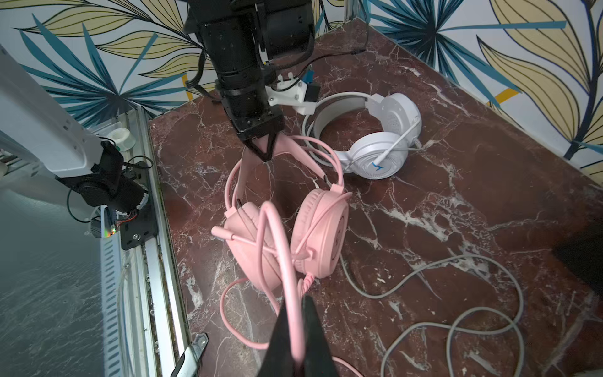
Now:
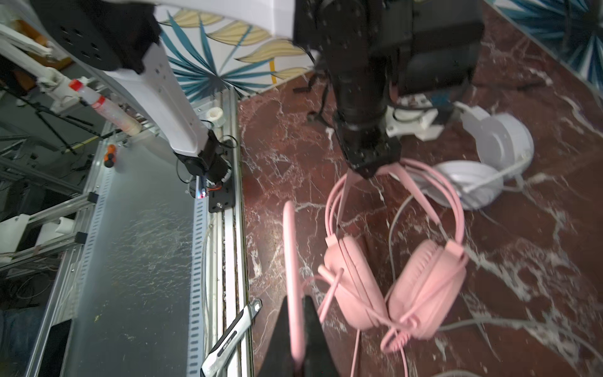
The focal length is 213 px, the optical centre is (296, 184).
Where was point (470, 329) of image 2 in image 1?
[413, 281]
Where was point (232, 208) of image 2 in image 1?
[155, 237]
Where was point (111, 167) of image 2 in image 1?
out of view
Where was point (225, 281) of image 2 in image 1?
[154, 328]
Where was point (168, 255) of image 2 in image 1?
[63, 323]
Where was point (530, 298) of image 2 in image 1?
[448, 237]
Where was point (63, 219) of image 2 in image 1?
out of view
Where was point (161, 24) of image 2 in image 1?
[26, 31]
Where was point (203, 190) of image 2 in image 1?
[111, 227]
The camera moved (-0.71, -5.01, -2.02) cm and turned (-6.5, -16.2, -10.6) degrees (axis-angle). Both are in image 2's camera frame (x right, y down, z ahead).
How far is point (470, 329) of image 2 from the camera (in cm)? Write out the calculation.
Match in image 1: (413, 281)
Lens distortion: small, but non-square pixels can throw off triangulation
Depth by eye ≈ 30.7 cm
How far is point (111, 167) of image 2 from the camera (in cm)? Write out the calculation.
Match in image 1: out of view, so can't triangulate
Depth by eye ≈ 73.8 cm
